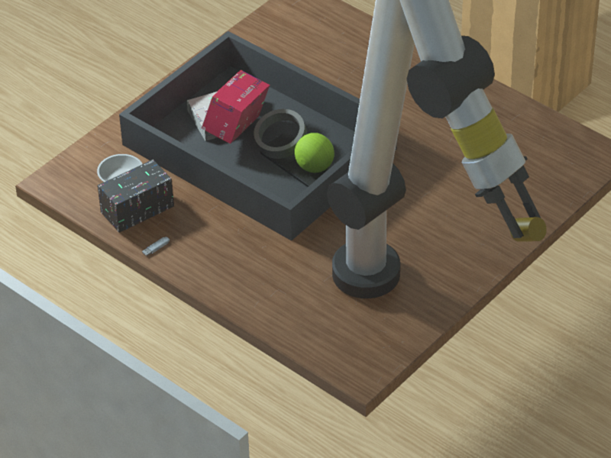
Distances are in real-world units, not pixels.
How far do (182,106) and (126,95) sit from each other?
131.8cm

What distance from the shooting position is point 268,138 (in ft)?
12.59

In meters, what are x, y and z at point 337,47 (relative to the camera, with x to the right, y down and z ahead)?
(0.062, -0.347, 4.022)

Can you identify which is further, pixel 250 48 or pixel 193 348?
pixel 193 348

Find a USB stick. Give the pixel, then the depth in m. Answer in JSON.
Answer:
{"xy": [156, 246], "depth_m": 3.638}

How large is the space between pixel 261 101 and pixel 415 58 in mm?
349

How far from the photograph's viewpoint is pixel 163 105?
3.86 meters

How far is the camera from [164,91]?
12.614 feet

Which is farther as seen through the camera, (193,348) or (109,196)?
(193,348)

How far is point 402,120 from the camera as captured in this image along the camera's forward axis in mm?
3870

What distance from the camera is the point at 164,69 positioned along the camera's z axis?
5266 millimetres

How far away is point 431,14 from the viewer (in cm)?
303.2

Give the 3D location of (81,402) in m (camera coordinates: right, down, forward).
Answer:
(-0.358, 0.277, 3.357)

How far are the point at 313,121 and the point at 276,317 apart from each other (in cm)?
49.1

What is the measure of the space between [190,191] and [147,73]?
5.107 feet

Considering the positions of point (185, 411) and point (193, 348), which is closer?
point (185, 411)

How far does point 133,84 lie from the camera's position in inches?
205.85

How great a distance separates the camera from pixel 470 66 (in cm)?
306.4

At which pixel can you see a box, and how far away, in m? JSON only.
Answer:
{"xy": [136, 195], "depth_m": 3.642}
